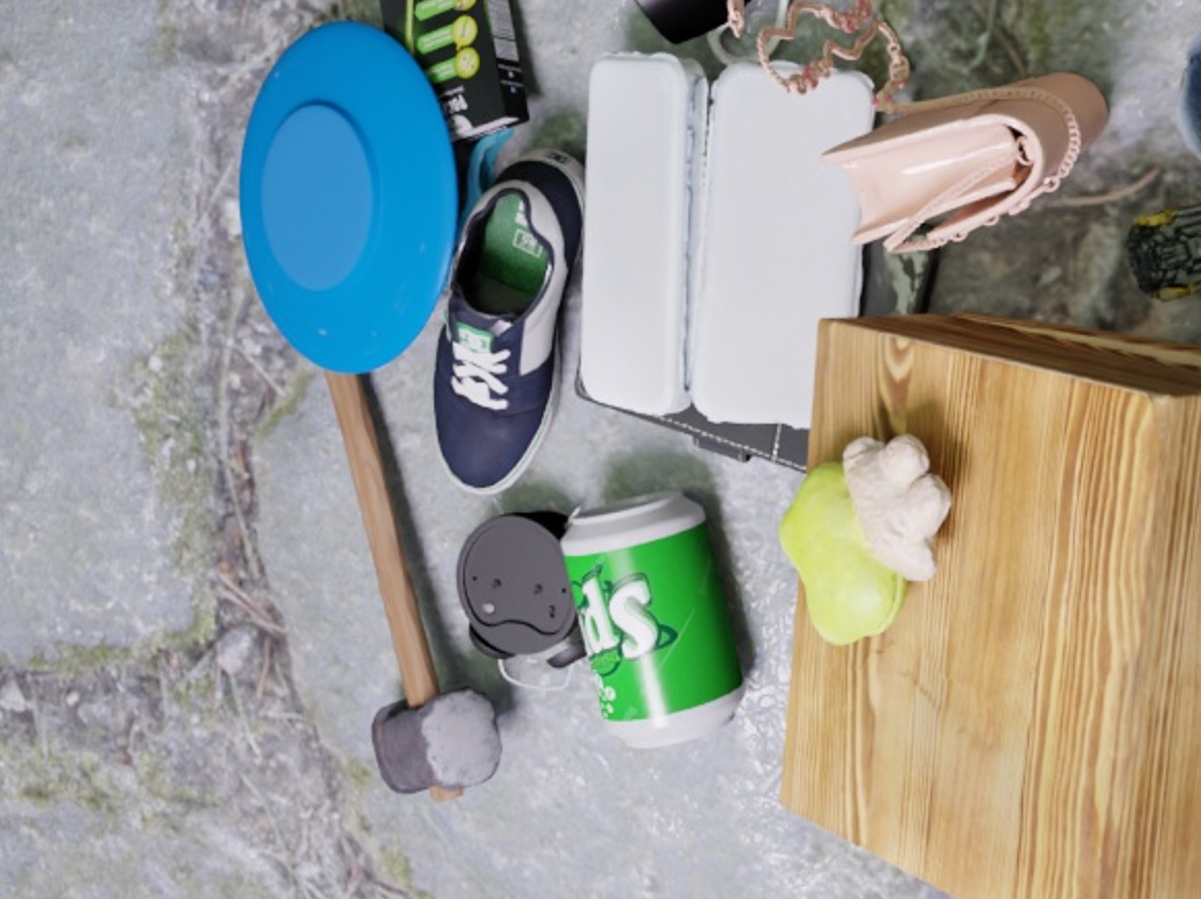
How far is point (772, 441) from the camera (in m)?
1.11
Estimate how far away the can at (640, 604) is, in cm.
114.0
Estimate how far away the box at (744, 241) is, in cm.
107.7
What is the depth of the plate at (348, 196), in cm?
120.3
